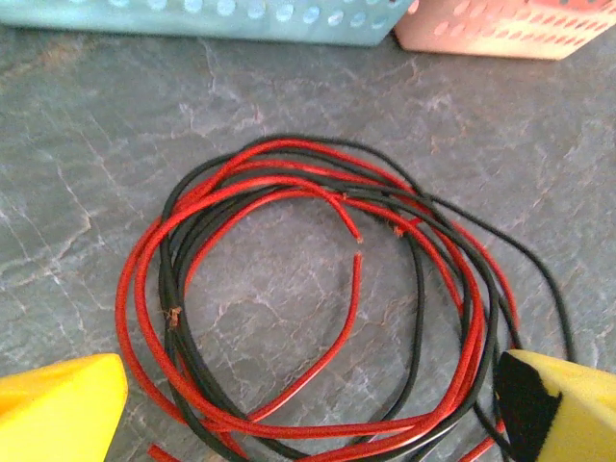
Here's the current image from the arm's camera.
State the distance between the gripper fingertips and the blue basket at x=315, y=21. Roughly is fine.
17 cm
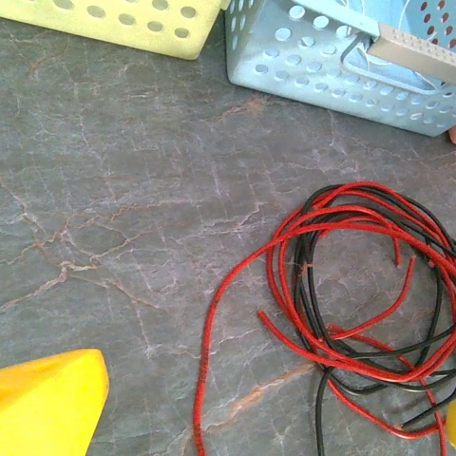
State the distance between the gripper fingertips and the yellow basket at x=171, y=28. Roughly is fine.
20 cm
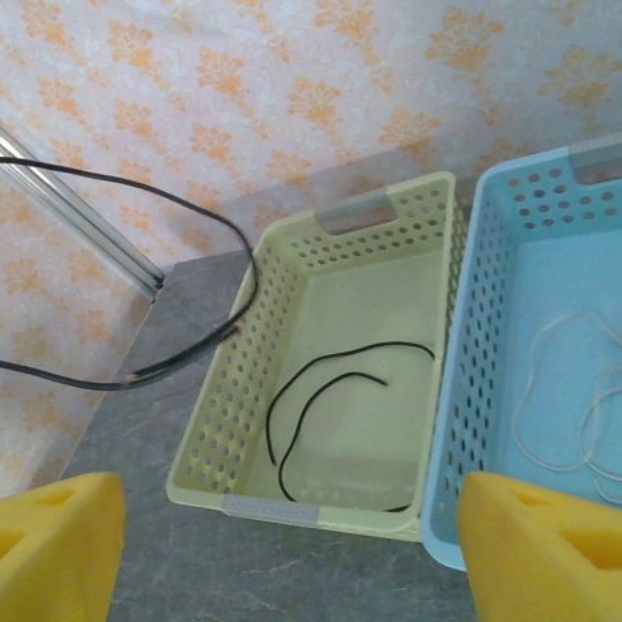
State the distance between the gripper fingertips and the blue basket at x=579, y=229. Roughly is fine.
40 cm
